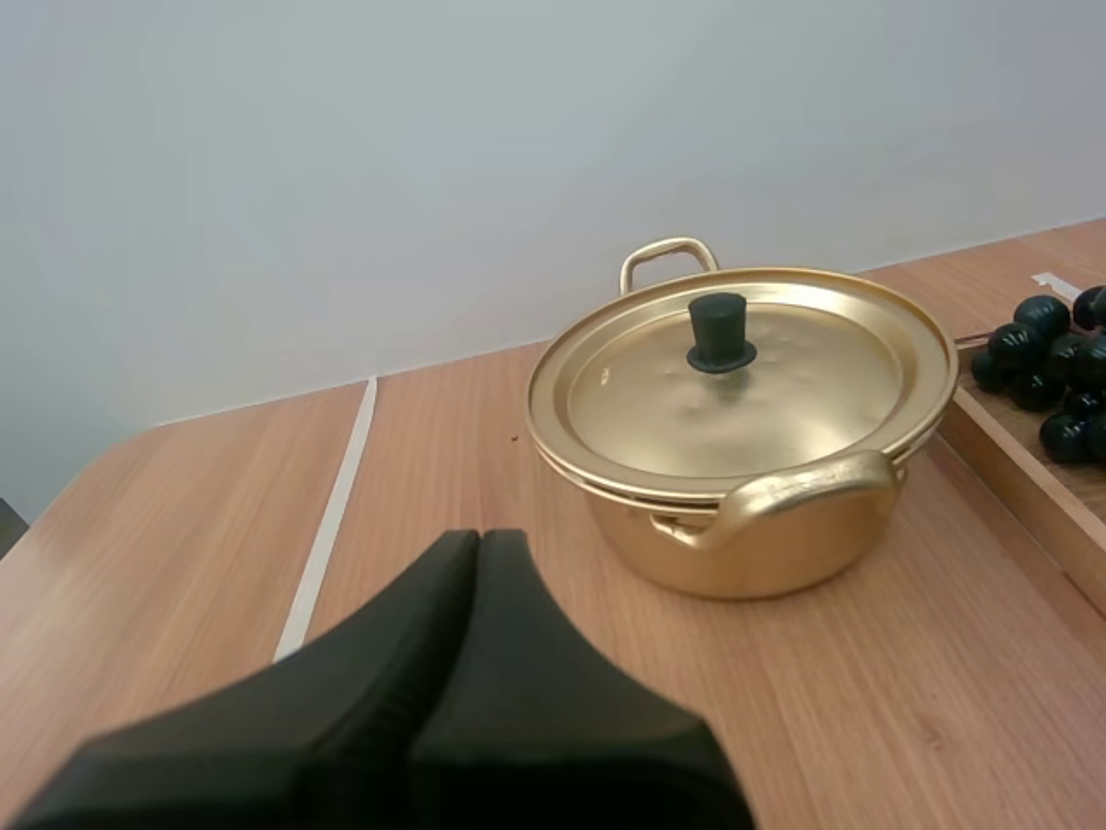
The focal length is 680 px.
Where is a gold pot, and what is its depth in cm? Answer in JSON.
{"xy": [735, 433], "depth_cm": 24.3}
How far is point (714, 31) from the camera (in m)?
0.394
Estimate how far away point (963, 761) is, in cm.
20.3
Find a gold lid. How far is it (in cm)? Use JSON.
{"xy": [851, 372], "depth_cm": 25.9}
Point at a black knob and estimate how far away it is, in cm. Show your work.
Location: (719, 350)
Endpoints: (721, 293), (721, 372)
Apparent span = 372 - 293 = 79 px
Real span ≈ 3.2 cm
Distance = focal length × real span / apparent span = 680 × 3.2 / 79 = 27.5 cm
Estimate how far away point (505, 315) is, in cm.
48.7
